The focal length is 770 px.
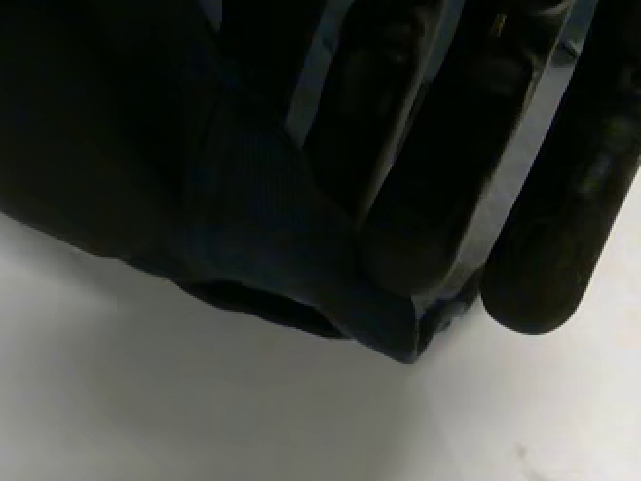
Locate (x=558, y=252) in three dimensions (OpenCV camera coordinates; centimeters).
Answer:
(3.6, 0.2, 11.8)

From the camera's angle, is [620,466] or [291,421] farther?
[620,466]

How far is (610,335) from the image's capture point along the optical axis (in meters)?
0.244

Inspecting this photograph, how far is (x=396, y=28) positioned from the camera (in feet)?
0.434

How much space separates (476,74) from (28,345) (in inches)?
3.73

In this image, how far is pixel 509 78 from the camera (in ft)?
0.412

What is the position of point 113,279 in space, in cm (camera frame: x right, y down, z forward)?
(-4.4, 0.8, 16.4)

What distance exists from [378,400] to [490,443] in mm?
32

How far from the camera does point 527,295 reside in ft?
0.393

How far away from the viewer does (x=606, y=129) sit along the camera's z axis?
118 millimetres

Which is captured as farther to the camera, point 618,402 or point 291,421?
point 618,402

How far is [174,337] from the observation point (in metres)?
0.162

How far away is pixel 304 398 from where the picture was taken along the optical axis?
16.8cm

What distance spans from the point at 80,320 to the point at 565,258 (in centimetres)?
9.4

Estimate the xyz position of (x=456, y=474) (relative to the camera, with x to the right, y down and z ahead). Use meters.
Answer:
(0.032, 0.054, 0.174)

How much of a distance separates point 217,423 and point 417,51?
81 mm

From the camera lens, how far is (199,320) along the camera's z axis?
0.168 m

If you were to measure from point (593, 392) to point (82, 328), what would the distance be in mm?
146

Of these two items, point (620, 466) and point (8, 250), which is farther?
point (620, 466)

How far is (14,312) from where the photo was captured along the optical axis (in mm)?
147

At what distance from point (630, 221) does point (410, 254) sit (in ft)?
0.693
